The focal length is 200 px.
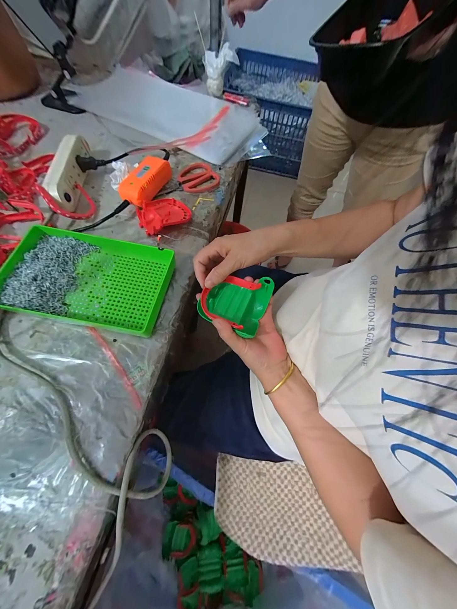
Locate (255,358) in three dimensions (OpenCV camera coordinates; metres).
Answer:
(0.038, 0.077, 0.289)

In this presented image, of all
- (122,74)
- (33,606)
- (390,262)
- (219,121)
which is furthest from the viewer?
(122,74)

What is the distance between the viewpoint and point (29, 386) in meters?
0.28

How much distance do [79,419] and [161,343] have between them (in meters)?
0.14

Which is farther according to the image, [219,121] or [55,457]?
[219,121]

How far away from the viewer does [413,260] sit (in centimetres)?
16.5

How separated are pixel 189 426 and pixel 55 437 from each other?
0.20 metres

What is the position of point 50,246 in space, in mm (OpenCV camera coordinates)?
(-300, -97, 339)

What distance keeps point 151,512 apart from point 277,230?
979 mm

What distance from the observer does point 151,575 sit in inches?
24.84

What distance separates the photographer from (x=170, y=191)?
43.8cm

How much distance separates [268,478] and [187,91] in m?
1.05

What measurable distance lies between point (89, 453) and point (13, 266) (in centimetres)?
30.8

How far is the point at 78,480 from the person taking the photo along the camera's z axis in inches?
9.56

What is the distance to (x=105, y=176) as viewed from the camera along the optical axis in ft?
1.47

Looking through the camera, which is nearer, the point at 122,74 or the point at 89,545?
the point at 89,545

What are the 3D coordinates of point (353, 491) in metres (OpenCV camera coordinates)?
(0.139, 0.208, 0.224)

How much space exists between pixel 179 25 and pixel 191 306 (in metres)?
2.05

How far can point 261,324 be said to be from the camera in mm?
320

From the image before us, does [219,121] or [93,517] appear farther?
[219,121]

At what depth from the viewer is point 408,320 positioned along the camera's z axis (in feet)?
0.52

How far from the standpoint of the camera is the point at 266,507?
1.430 ft

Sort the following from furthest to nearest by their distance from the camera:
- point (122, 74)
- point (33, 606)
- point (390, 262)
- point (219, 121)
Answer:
point (122, 74) → point (219, 121) → point (33, 606) → point (390, 262)
